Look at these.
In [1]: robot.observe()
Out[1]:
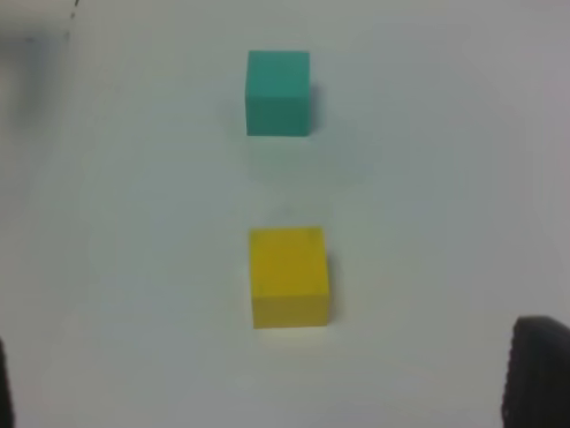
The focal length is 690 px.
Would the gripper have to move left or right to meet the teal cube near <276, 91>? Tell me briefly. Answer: The teal cube near <276, 91>? right.
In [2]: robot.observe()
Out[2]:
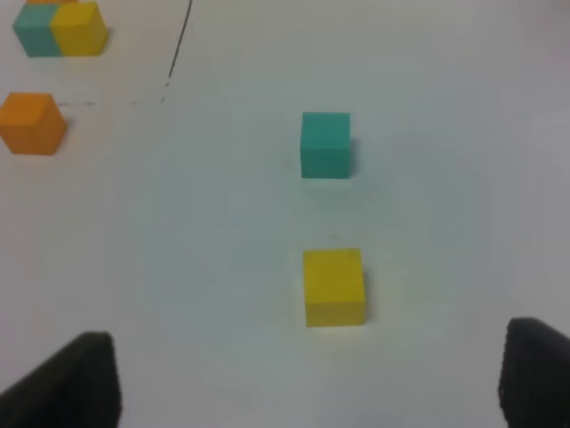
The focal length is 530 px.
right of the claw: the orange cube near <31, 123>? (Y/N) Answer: N
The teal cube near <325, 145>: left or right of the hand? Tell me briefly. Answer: right
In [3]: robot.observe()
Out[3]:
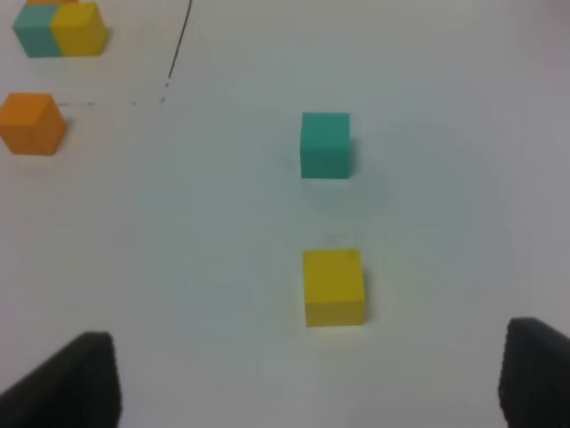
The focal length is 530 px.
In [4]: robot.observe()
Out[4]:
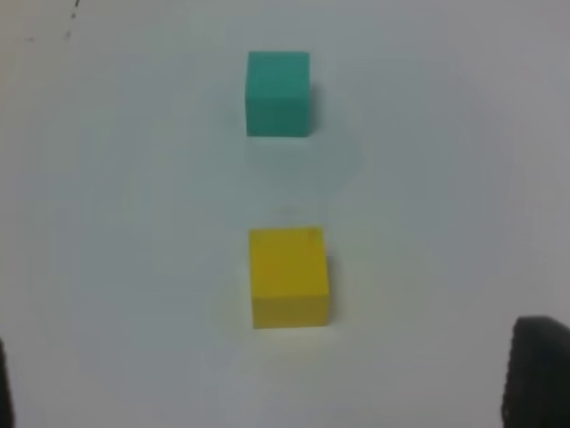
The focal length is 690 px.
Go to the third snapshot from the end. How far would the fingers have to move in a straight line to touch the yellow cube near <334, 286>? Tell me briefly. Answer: The fingertips are 237 mm from the yellow cube near <334, 286>.
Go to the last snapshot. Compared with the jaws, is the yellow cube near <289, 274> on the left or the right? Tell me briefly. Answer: Right, judging by the image.
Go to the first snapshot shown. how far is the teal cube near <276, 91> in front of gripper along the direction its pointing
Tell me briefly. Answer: Something like 323 mm.
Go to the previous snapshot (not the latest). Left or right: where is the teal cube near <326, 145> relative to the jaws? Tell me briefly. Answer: I'm going with right.
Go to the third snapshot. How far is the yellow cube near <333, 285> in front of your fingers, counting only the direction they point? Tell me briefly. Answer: Something like 212 mm.
